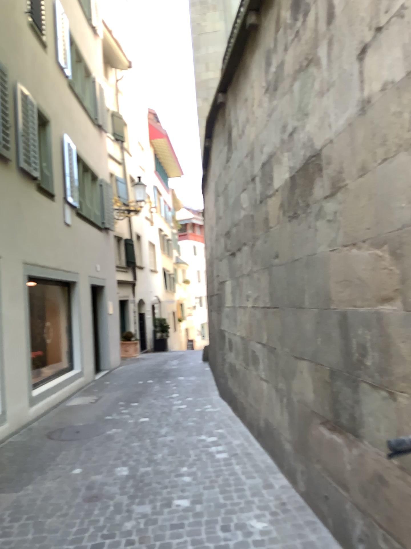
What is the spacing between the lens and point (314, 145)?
2.87 meters

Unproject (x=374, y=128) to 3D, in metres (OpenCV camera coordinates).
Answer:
(0.79, -0.68, 2.13)

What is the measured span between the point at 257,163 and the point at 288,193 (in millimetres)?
982

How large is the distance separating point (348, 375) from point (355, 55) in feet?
5.48

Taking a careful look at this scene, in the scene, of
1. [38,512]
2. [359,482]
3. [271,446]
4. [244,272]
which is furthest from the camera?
[244,272]

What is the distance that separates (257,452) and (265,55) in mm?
3569

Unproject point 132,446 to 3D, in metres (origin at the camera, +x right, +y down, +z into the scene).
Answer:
(-0.77, 1.81, 4.73)

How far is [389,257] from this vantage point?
2.03 m

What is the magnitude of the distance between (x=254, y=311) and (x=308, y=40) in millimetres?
2463

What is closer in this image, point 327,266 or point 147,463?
point 327,266

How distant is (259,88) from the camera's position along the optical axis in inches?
165

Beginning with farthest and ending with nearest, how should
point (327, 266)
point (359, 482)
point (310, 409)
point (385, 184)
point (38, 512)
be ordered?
point (38, 512)
point (310, 409)
point (327, 266)
point (359, 482)
point (385, 184)

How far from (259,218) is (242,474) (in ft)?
7.36

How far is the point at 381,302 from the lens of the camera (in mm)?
2141

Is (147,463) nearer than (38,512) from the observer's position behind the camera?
No

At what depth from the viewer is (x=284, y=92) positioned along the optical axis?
3.41 m

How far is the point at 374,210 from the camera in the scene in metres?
2.15

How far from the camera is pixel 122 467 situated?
13.6ft

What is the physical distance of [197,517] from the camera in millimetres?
3123

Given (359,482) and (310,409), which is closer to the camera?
(359,482)

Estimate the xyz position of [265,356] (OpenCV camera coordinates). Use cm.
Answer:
(55, 77, 417)

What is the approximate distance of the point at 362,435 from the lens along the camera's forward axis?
7.66ft

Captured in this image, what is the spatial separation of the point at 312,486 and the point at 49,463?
107 inches
